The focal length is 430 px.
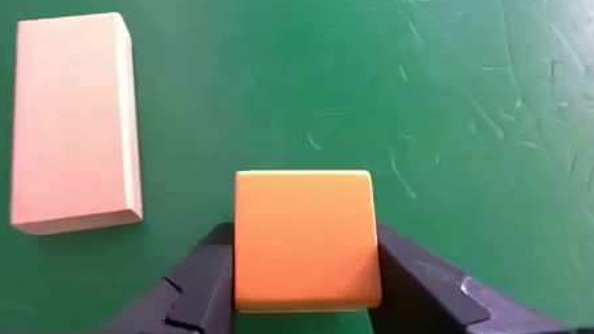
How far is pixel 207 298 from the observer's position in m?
0.068

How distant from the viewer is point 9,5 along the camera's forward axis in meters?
0.136

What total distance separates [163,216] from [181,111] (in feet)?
0.108

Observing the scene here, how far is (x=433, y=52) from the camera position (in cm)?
14.8

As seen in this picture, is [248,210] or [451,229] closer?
[248,210]

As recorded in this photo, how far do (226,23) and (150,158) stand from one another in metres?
0.053

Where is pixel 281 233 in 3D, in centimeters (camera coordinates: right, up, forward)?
(-0.3, -1.4, 8.9)

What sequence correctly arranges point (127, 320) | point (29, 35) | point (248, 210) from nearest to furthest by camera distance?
point (127, 320), point (248, 210), point (29, 35)

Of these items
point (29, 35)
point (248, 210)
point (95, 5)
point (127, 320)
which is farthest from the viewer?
point (95, 5)

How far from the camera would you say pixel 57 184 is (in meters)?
0.100

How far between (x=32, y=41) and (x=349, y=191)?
95 millimetres

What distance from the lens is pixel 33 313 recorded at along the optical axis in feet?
0.344

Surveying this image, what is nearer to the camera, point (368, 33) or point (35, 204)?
point (35, 204)

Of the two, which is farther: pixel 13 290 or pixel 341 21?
pixel 341 21

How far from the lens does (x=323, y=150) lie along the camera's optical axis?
13.0cm

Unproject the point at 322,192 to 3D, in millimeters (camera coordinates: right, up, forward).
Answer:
(5, -6, 93)

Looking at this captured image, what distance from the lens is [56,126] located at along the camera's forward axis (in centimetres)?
10.6

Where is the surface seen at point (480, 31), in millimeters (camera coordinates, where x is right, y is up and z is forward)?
(64, 47, 154)

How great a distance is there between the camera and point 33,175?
100 mm

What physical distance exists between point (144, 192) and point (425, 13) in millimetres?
112

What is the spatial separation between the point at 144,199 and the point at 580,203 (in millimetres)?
129

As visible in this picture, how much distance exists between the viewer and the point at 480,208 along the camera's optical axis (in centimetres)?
13.0
